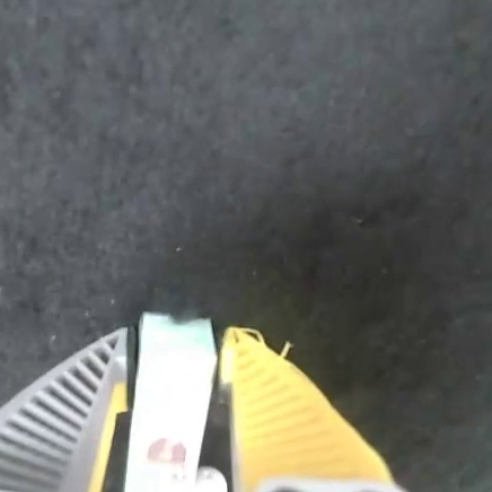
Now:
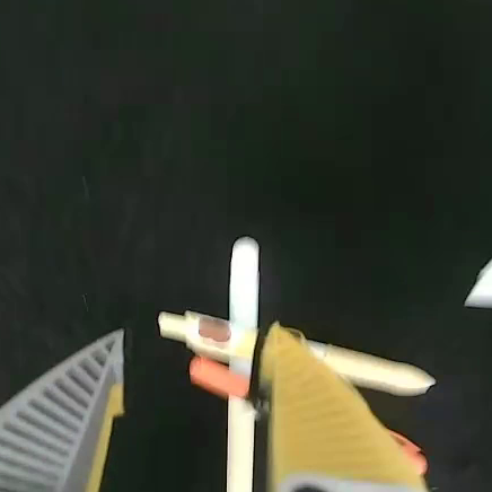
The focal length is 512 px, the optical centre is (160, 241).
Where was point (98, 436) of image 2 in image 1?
on the gripper
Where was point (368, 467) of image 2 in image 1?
on the gripper
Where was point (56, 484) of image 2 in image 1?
on the gripper
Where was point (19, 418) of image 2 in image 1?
on the gripper
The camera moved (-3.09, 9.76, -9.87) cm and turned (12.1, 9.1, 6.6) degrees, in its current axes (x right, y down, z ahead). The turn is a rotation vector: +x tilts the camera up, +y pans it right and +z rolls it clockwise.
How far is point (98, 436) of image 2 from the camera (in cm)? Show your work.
Same point in image 1: it moves with the camera, so can't triangulate
Depth by eye ≈ 10.3 cm
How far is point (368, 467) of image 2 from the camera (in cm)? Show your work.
Same point in image 1: it moves with the camera, so can't triangulate
Depth by eye ≈ 8.2 cm
